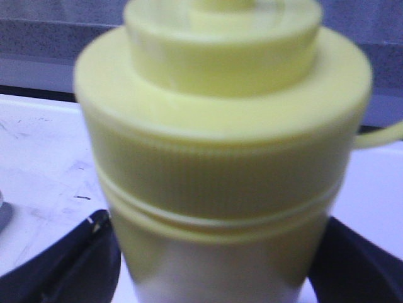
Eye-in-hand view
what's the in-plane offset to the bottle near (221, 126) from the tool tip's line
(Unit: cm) 0.2 cm to the right and 5.2 cm up in the gripper's frame.
